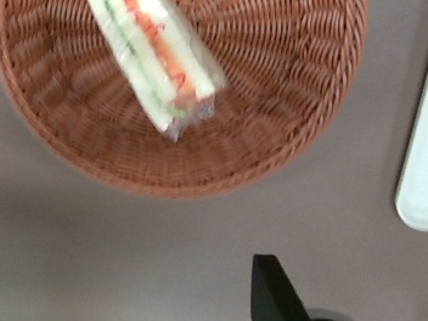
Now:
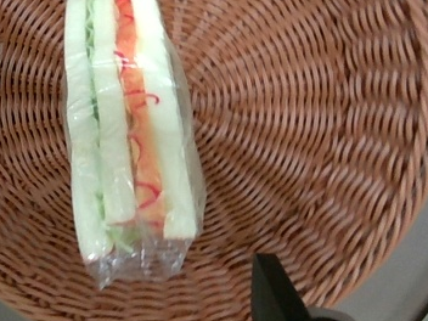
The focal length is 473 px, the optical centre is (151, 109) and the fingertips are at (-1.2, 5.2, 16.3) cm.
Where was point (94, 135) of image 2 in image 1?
[136, 62]
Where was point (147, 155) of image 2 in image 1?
[170, 59]
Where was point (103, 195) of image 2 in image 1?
[156, 92]
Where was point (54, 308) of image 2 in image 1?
[141, 180]
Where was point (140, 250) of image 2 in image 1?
[188, 113]
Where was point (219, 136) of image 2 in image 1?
[220, 31]
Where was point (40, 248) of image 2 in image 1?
[120, 141]
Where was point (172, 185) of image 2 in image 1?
[190, 69]
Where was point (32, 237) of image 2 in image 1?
[112, 135]
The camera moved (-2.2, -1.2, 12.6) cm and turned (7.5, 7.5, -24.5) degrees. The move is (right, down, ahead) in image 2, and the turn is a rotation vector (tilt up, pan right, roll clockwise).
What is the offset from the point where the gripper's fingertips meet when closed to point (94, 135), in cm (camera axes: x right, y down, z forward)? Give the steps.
In image 1: (136, 62)
Lens distortion: small
With the camera's turn undone = (136, 62) rotated by (-7.5, -7.5, 24.5) degrees = (83, 107)
Shift in y = 107 - 135 = -28 px
Pixels from centre = 107 - 109 = -2 px
Depth = (focal length * move down - pixels from centre * move ahead) / shift = (473 * (-1.2) - (-2) * 12.6) / (-28) = (-567.6 - (-25.2)) / (-28) = -542.4 / (-28) = 19.4 cm
Right of the camera = (x - centre x) * depth / focal length = (94 - 151) * 19.4 / 473 = -2.3 cm
Down from the camera = (y - centre y) * depth / focal length = (135 - 109) * 19.4 / 473 = 1.1 cm
From the fingertips = (right, down, depth) - fingertips = (-2.3, 1.1, 19.4) - (-1.2, 5.2, 16.3) = (-1.1, -4.1, 3.1) cm
Between the fingers? no
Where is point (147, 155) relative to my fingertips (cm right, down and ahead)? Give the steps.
In image 1: (170, 59)
Lens distortion: small
With the camera's turn undone = (170, 59) rotated by (-7.5, -7.5, 24.5) degrees = (116, 119)
Shift in y = 119 - 155 = -36 px
Pixels from centre = 119 - 109 = 10 px
Depth = (focal length * move down - pixels from centre * move ahead) / shift = (473 * (-1.2) - 10 * 12.6) / (-36) = (-567.6 - 126) / (-36) = -693.6 / (-36) = 19.3 cm
Right of the camera = (x - centre x) * depth / focal length = (147 - 151) * 19.3 / 473 = -0.2 cm
Down from the camera = (y - centre y) * depth / focal length = (155 - 109) * 19.3 / 473 = 1.9 cm
From the fingertips = (right, down, depth) - fingertips = (-0.2, 1.9, 19.3) - (-1.2, 5.2, 16.3) = (1.0, -3.3, 3.0) cm
Between the fingers? no
